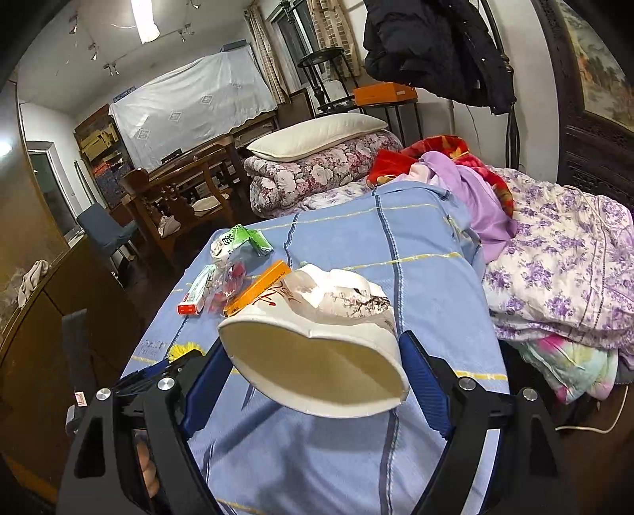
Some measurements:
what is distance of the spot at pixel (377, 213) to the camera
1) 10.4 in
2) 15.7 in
2)
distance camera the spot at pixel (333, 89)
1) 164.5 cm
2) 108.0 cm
1)
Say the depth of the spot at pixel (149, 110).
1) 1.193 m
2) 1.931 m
2)
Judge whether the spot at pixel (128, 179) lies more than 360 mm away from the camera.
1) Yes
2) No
1)
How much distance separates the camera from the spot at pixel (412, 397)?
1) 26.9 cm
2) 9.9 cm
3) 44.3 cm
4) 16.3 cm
4)
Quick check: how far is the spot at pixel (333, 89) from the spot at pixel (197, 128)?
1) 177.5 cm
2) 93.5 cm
1)
